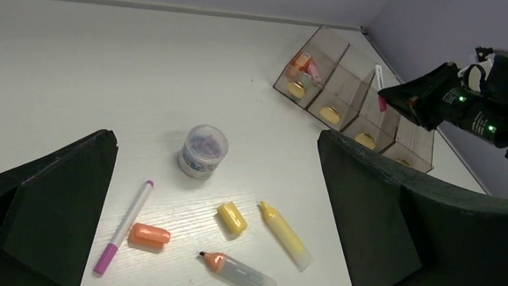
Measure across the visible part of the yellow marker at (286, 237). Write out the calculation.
Actual size ≈ 10.5 cm
Edges: (260, 201), (308, 266)
Size in pixels = √((308 - 260)² + (266 - 201)²) = 81 px
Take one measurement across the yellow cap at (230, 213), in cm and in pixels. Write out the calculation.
Actual size ≈ 4.1 cm
Edges: (224, 204), (242, 231)
Size in pixels = √((242 - 224)² + (231 - 204)²) = 32 px
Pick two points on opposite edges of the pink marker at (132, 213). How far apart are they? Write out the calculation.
Actual size ≈ 12.3 cm
Edges: (97, 273), (152, 180)
Size in pixels = √((152 - 97)² + (273 - 180)²) = 108 px
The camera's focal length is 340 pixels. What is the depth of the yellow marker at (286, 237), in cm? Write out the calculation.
Depth = focal length · actual size / size in pixels = 340 · 10.5 / 81 = 44.1 cm
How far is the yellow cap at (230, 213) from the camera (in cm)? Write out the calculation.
Depth = focal length · actual size / size in pixels = 340 · 4.1 / 32 = 43.6 cm
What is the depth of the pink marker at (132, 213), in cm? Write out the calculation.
Depth = focal length · actual size / size in pixels = 340 · 12.3 / 108 = 38.7 cm
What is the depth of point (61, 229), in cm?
10.4
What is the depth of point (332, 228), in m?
0.52
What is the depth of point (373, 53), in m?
0.94
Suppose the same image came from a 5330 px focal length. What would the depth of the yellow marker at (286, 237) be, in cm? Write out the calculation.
Depth = focal length · actual size / size in pixels = 5330 · 10.5 / 81 = 690.9 cm
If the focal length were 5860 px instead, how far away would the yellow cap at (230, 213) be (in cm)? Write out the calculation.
Depth = focal length · actual size / size in pixels = 5860 · 4.1 / 32 = 750.8 cm
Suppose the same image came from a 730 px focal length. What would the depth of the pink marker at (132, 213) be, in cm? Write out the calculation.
Depth = focal length · actual size / size in pixels = 730 · 12.3 / 108 = 83.1 cm
